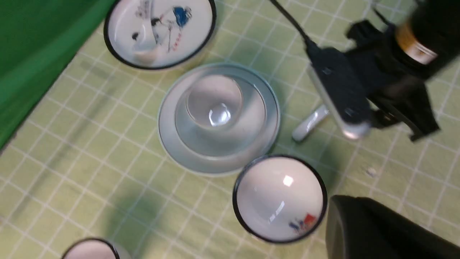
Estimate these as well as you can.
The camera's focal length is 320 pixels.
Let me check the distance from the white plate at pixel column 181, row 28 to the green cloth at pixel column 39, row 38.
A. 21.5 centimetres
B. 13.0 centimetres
A. 21.5 centimetres
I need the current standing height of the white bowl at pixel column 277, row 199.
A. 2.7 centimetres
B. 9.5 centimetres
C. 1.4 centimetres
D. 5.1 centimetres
D. 5.1 centimetres
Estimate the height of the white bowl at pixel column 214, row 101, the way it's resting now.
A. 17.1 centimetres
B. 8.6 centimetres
B. 8.6 centimetres
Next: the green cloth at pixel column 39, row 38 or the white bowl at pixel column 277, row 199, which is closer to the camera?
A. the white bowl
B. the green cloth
A. the white bowl
